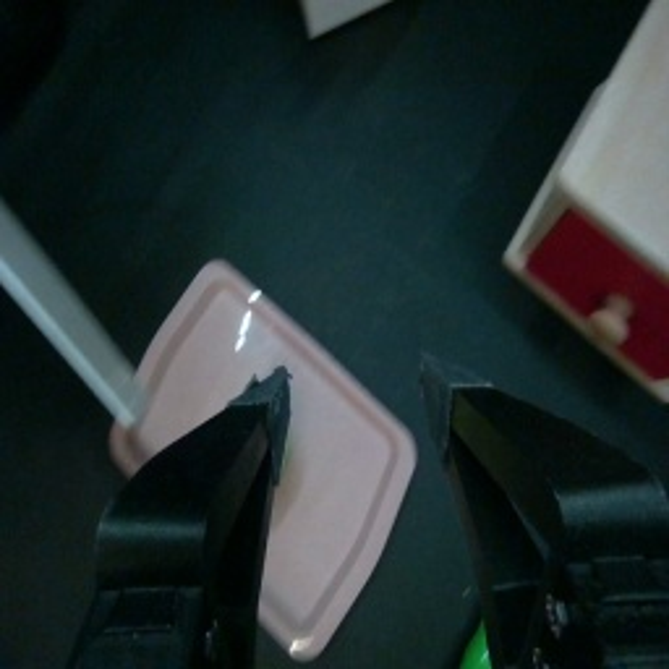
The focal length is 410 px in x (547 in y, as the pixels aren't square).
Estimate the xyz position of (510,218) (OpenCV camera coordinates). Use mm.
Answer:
(140, -70, 323)

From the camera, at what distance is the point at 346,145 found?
345 mm

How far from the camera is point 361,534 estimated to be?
28.8 cm

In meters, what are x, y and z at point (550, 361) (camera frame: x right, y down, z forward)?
(0.158, 0.014, 0.298)

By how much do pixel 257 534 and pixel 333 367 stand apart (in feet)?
0.66

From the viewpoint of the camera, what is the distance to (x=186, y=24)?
1.255 ft

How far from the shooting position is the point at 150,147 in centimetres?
35.4

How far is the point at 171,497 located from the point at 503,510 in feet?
0.28

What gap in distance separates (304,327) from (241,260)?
0.220 feet

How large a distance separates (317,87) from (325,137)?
0.04 metres

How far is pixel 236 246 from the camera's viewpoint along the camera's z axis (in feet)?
1.08

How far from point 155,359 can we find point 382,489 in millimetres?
187

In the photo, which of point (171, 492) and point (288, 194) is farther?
point (288, 194)

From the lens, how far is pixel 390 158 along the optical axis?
340mm

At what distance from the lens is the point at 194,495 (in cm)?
7.7

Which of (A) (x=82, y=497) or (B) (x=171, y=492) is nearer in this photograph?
(B) (x=171, y=492)

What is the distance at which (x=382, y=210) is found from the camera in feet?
1.08

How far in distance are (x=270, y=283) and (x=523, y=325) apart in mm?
194

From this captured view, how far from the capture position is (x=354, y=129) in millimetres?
348

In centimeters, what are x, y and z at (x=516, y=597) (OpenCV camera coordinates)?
(4.5, 4.8, 10.0)
